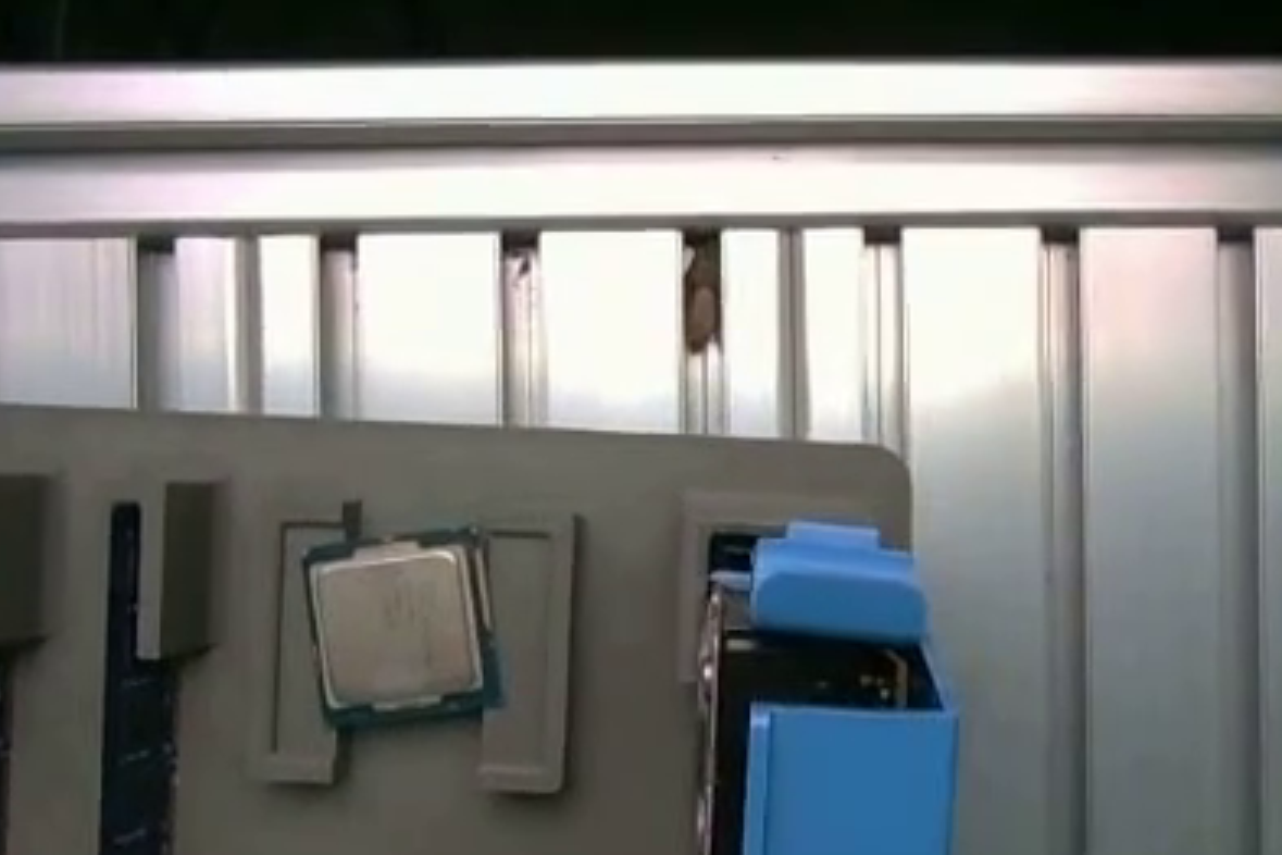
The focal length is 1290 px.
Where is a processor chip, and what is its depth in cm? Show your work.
Location: (399, 602)
Opposite edges: (391, 539), (413, 714)
Size in pixels = √((413 - 391)² + (714 - 539)²) = 176 px
Actual size ≈ 3.6 cm
Depth = focal length × actual size / size in pixels = 1290 × 3.6 / 176 = 26.4 cm
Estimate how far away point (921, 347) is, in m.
0.287
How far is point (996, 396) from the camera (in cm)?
28.8
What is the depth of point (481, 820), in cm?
27.5
